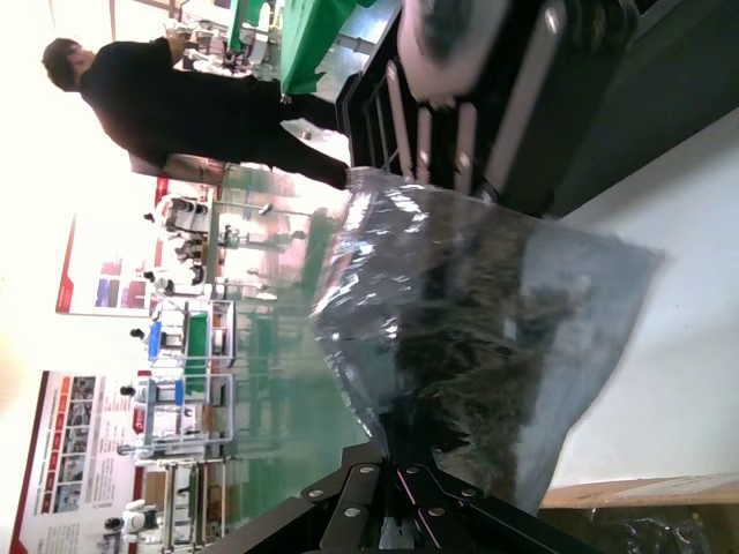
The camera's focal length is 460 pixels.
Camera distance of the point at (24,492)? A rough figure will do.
5.5 m.

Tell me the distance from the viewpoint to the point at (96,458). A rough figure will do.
5.9 m.

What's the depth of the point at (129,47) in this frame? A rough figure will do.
2.0 m.

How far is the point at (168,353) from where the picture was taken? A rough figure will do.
5.8 m.

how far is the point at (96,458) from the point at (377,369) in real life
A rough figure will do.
7.1 m.

